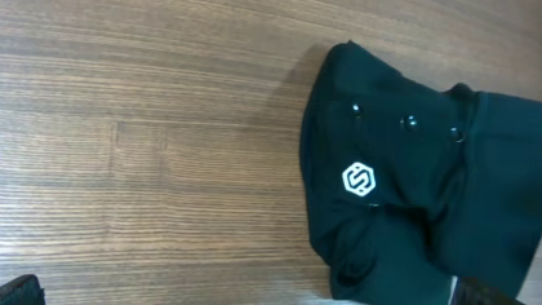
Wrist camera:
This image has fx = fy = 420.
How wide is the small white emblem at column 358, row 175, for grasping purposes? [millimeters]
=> 24 millimeters.
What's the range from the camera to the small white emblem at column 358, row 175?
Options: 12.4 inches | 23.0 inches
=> 12.4 inches
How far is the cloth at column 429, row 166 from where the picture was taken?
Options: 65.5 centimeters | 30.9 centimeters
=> 30.9 centimeters
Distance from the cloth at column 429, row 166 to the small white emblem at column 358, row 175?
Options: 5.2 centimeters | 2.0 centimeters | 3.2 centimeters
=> 5.2 centimeters
